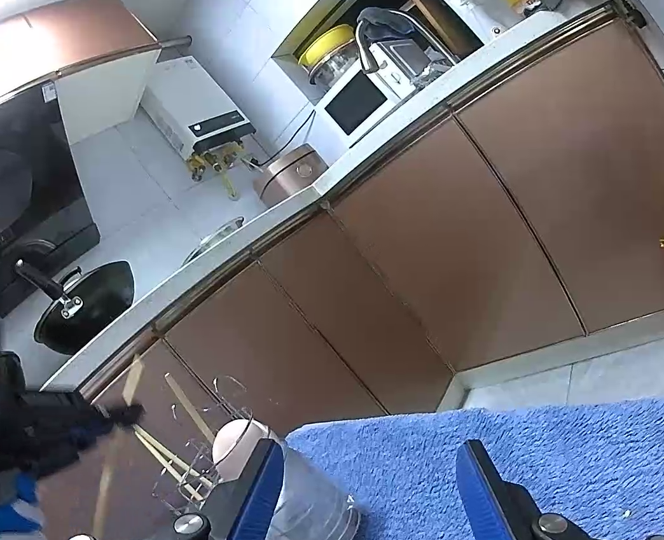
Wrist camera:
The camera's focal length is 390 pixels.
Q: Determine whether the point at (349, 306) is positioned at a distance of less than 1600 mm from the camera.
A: yes
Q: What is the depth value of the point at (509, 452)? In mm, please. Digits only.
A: 236
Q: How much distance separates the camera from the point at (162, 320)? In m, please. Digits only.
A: 0.691
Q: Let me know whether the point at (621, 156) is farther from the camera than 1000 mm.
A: no
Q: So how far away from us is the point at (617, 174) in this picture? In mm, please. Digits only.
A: 620
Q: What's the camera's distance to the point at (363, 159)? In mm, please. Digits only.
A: 942
